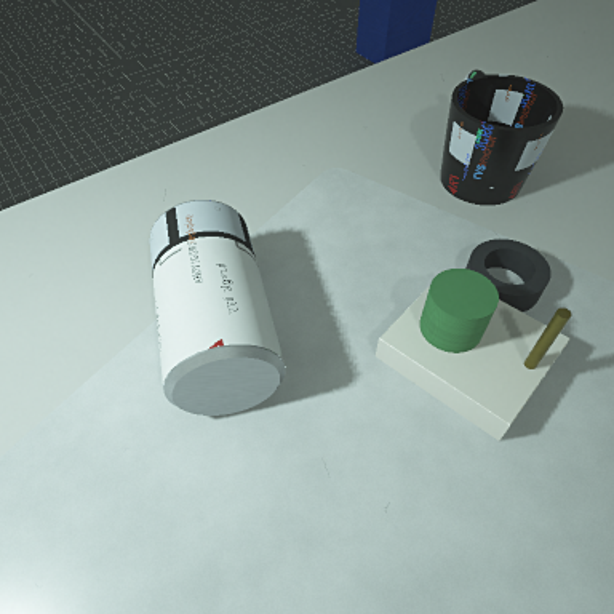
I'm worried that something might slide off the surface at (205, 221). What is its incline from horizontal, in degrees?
11
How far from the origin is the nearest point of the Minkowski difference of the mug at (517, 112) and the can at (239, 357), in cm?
17.1
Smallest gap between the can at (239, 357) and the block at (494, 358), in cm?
6.1
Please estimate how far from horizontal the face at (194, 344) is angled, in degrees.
19
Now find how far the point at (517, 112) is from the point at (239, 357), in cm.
31.1
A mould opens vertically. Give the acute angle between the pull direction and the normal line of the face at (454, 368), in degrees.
0
